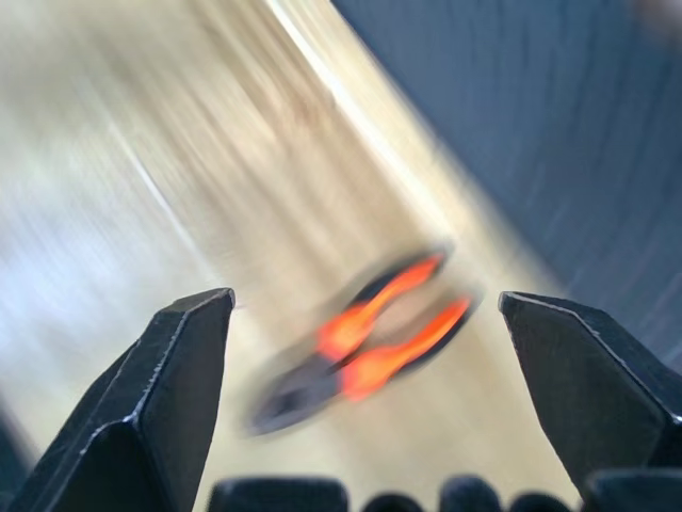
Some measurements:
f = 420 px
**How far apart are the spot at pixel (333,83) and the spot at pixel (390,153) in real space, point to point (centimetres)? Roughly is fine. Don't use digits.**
Seven centimetres.

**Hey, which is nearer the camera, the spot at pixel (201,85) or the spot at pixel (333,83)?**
The spot at pixel (201,85).

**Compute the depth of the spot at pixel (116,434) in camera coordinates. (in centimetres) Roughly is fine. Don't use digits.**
Six centimetres.

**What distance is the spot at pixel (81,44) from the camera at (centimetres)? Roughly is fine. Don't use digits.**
Twenty-four centimetres.

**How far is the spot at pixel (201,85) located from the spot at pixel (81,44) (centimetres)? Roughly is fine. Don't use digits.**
Seven centimetres.

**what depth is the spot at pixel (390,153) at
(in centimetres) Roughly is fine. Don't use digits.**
Thirty-two centimetres.

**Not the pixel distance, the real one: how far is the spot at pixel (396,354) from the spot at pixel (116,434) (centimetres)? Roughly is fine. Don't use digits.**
Twenty-one centimetres.

